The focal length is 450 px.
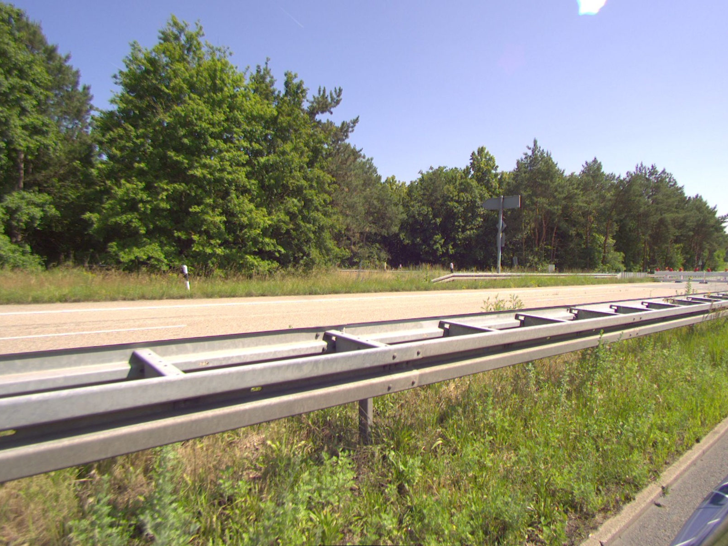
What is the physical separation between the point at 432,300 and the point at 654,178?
67240mm

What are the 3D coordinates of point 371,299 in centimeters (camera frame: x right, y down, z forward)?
(24, 81, 1454)

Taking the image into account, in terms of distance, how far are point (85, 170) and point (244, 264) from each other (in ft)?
31.7

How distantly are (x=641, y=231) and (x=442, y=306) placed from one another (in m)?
70.0

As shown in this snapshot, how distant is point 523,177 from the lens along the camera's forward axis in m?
52.1

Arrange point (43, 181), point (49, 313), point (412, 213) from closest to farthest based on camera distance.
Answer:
point (49, 313) → point (43, 181) → point (412, 213)

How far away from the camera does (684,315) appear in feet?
22.3

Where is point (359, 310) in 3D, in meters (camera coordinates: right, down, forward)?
(-0.10, 0.86, 10.73)

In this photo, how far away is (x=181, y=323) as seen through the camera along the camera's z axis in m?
7.93

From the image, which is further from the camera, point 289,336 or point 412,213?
point 412,213

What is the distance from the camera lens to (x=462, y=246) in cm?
5708

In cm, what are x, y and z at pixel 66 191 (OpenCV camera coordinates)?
(-1610, -425, 2441)

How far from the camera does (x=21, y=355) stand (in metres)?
5.02

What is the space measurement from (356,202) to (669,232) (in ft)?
209

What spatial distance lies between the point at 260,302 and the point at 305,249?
387 inches

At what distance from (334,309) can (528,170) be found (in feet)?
161

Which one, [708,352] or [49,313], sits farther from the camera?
[49,313]

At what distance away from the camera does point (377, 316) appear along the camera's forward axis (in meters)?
9.46

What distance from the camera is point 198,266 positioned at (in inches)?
787

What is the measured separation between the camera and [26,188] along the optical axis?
21698 millimetres

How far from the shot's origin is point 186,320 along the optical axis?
8506 mm

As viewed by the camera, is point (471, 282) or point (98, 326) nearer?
point (98, 326)

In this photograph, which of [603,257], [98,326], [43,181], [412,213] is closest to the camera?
[98,326]
